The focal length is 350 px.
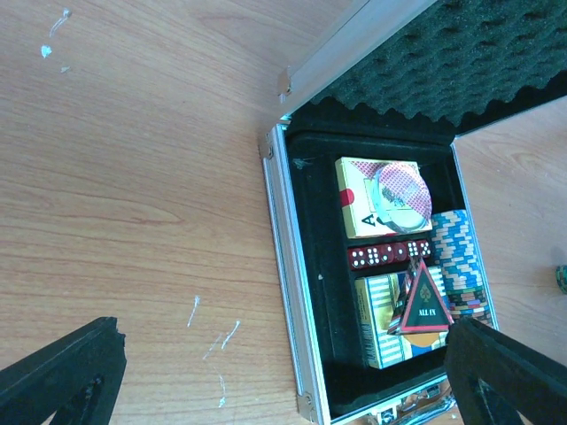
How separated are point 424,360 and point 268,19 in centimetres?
31.9

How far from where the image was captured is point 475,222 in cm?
39.5

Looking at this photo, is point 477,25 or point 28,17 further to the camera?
point 28,17

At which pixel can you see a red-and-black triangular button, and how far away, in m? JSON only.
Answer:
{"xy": [423, 302], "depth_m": 0.264}

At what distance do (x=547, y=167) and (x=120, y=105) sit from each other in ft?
1.911

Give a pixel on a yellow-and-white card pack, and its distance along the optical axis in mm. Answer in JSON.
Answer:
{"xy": [360, 216], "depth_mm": 271}

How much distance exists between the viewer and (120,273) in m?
0.206

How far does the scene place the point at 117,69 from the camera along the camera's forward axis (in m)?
0.234

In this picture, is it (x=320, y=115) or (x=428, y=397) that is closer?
(x=320, y=115)

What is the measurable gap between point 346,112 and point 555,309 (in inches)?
15.62

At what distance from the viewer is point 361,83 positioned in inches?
9.31

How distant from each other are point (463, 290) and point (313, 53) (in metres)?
0.233

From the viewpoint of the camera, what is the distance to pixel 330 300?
265 millimetres

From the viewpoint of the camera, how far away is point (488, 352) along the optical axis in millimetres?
75

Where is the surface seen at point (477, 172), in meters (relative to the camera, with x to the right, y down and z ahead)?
(0.240, -0.050, 0.420)

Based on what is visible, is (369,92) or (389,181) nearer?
(369,92)

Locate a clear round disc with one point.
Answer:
(400, 190)

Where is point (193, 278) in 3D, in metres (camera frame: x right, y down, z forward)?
(-0.057, 0.043, 0.227)

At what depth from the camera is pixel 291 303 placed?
0.797ft

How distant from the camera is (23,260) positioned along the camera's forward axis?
0.606 feet
